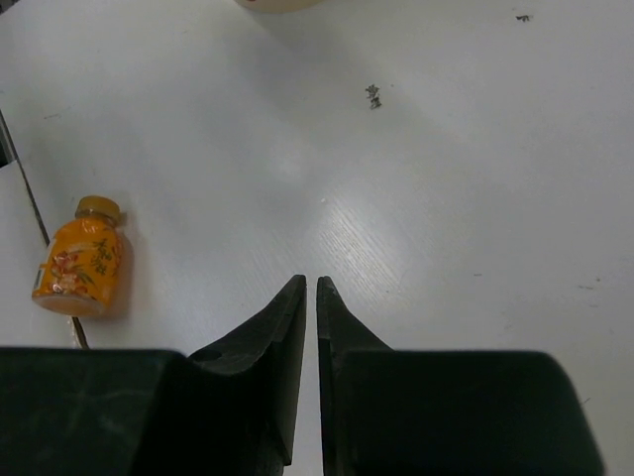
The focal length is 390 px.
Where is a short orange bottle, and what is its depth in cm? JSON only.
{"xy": [75, 282], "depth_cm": 34.5}
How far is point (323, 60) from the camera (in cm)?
42.9
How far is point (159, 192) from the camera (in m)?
0.43
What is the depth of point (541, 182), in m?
0.33
